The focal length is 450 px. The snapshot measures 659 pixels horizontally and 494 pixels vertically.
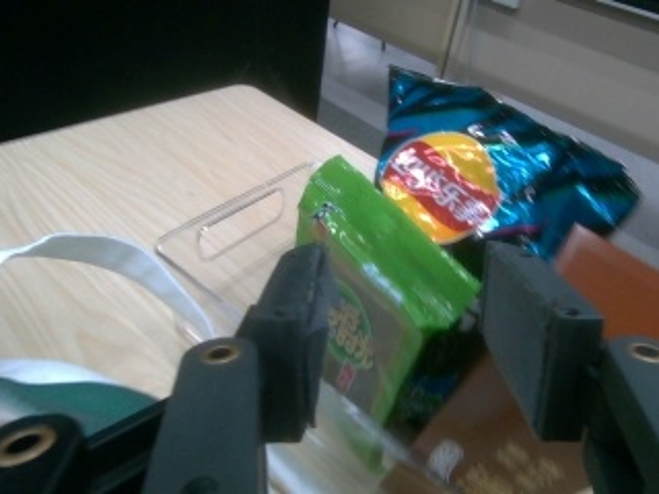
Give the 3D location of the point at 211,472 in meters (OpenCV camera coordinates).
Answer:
(-0.012, 0.023, 0.047)

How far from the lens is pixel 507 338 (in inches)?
3.43

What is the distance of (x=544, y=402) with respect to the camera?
0.072 metres

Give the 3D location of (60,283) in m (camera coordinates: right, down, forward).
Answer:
(-0.208, 0.028, 0.362)

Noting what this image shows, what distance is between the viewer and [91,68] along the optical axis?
1.201m

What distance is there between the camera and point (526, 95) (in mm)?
1461

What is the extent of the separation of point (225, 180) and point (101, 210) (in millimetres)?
119

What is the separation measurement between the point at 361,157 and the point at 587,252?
420mm

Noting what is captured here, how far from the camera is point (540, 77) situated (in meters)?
1.396

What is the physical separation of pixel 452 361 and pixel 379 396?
0.156 feet

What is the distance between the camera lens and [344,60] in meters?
2.424

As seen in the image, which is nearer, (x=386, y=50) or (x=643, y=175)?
(x=643, y=175)

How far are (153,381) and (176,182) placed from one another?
22.9 centimetres

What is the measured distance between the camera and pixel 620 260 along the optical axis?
0.135 meters

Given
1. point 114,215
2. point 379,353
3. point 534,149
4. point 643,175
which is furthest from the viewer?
point 643,175

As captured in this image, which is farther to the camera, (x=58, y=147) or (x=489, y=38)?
(x=489, y=38)

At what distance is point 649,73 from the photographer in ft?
3.896

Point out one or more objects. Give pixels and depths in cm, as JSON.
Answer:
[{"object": "brown box", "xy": [637, 309], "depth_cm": 12.2}, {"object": "green snack packet", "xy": [382, 299], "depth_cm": 20.2}]
